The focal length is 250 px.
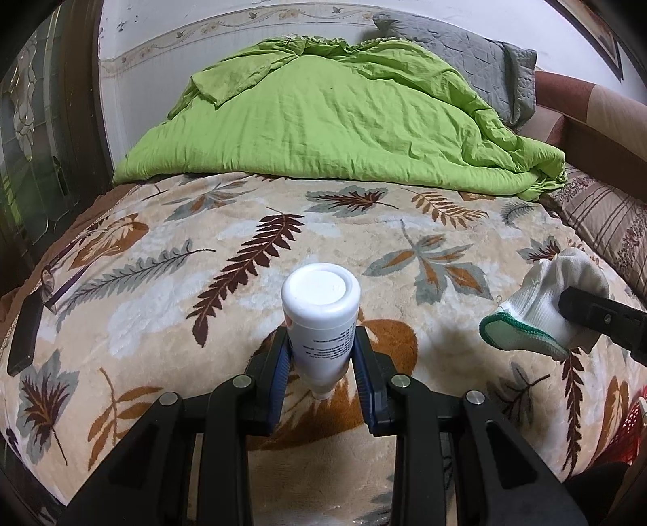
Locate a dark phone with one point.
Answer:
[26, 332]

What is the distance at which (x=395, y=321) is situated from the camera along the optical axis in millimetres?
205

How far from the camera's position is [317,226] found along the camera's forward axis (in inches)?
13.02

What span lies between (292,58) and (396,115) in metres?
0.33

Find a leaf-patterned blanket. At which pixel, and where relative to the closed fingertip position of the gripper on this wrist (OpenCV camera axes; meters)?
[404,226], offset (0.116, -0.095, 0.202)

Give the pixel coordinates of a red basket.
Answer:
(629,432)

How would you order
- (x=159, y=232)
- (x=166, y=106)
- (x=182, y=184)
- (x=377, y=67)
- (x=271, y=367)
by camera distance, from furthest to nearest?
1. (x=166, y=106)
2. (x=377, y=67)
3. (x=182, y=184)
4. (x=159, y=232)
5. (x=271, y=367)

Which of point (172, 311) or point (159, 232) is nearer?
point (172, 311)

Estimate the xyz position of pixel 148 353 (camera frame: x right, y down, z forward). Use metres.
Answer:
(-0.144, 0.070, 0.161)

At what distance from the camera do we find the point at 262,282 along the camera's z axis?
9.57 inches

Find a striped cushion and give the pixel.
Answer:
(607, 218)

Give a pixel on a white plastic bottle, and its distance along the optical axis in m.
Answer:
[321, 311], 0.082 m

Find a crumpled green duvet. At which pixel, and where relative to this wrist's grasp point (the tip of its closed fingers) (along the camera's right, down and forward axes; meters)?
(344, 121), offset (0.052, -0.376, 0.370)

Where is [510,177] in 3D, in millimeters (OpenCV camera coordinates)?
(483, -235, 468)

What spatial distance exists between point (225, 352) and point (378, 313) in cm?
13.2

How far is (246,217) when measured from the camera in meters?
0.34

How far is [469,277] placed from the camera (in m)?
0.25

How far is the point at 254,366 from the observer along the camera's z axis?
0.296 ft

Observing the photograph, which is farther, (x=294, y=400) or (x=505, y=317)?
(x=294, y=400)

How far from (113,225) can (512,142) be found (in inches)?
36.35

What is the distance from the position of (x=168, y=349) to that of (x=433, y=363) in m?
0.21

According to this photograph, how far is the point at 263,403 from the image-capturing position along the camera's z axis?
0.231 ft

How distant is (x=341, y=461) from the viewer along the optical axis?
0.12 metres
